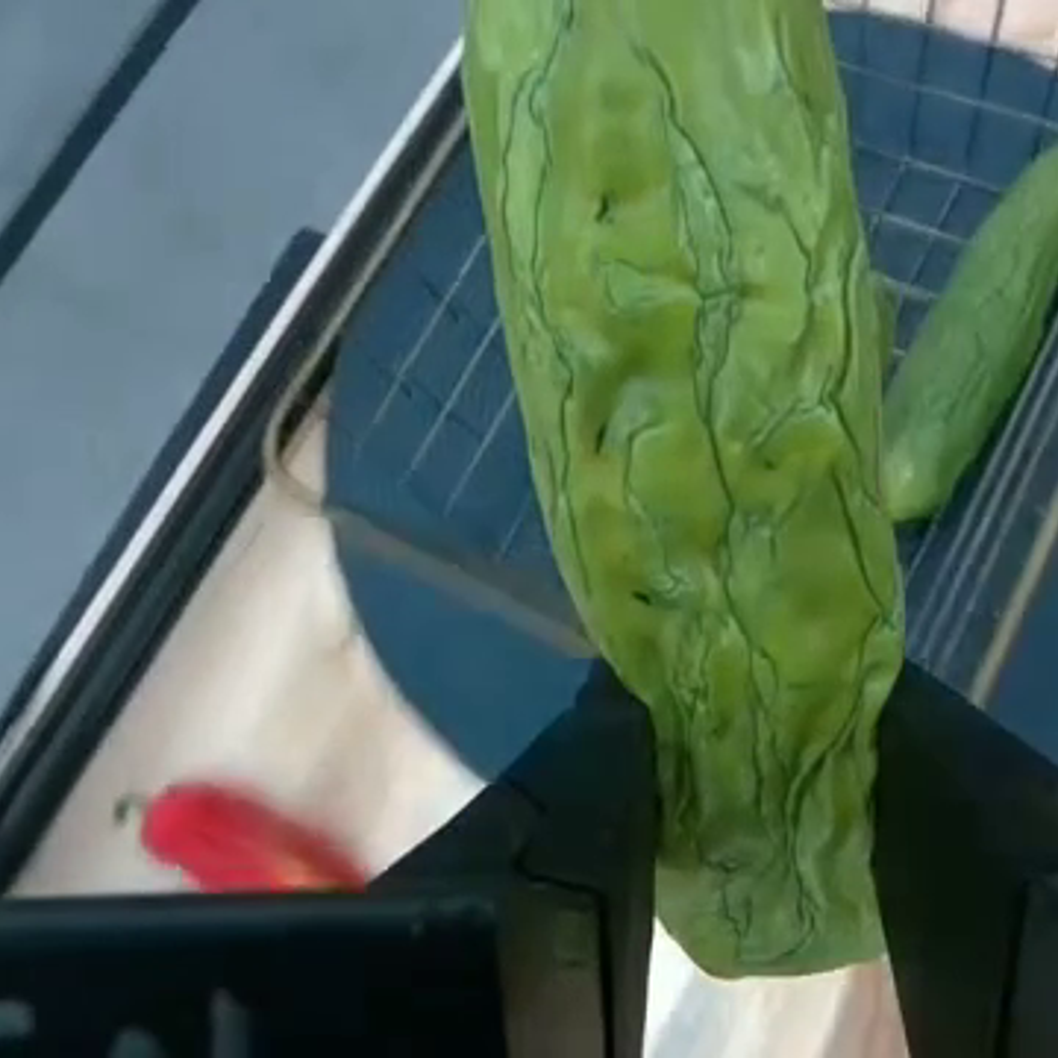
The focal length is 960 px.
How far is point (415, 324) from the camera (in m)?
0.439
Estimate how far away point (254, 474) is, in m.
0.435
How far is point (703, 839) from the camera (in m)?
0.097
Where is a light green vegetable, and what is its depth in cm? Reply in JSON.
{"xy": [689, 304], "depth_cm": 8.3}
